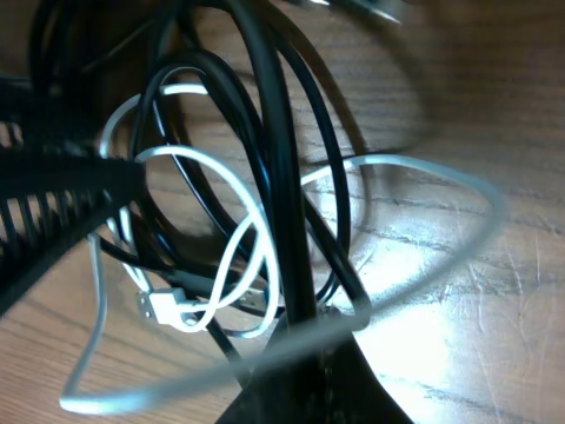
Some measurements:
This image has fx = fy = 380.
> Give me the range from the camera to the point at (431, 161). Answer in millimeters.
120 mm
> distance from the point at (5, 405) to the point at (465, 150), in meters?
0.342 m
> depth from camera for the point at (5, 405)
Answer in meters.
0.282 m
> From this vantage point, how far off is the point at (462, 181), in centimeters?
11.9 cm
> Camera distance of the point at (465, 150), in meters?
0.116 m
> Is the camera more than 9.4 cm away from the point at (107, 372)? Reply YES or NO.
YES
